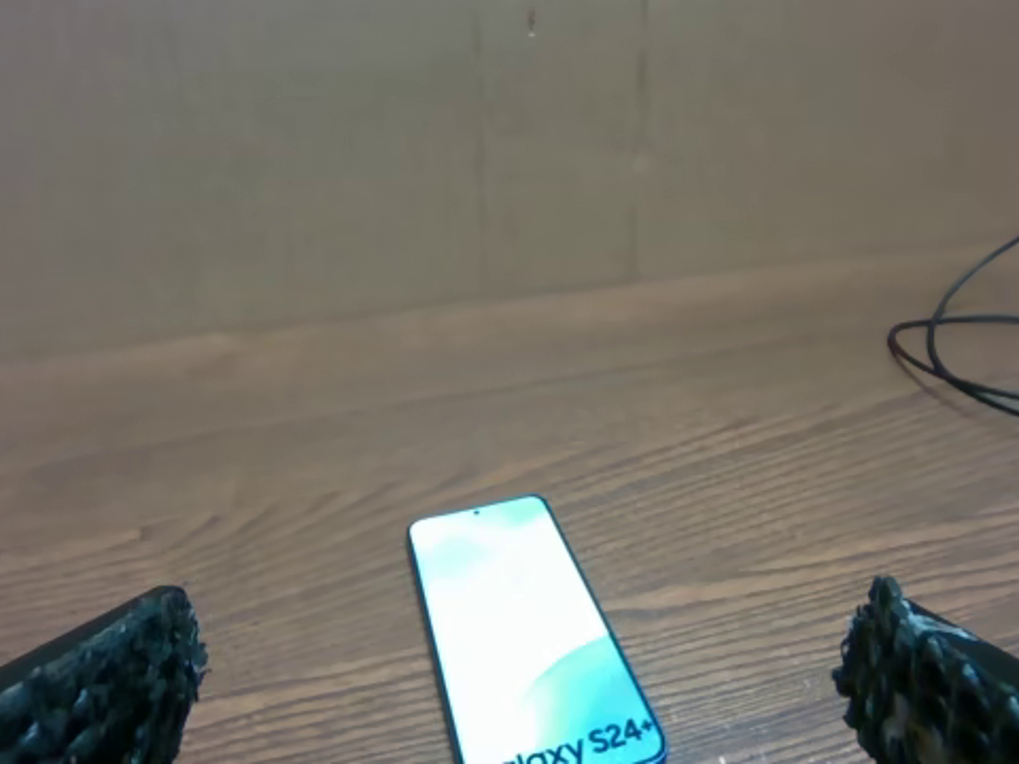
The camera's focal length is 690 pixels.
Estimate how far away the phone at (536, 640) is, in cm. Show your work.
True size ≈ 7.3 cm
Endpoints: (437, 663), (607, 625)
Apparent size = sqrt((607 - 437)^2 + (663 - 625)^2) = 174 px
Distance = focal length * true size / apparent size = 690 * 7.3 / 174 = 28.9 cm
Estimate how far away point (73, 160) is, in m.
0.490
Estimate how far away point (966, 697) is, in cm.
7.5
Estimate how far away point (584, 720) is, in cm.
26.0
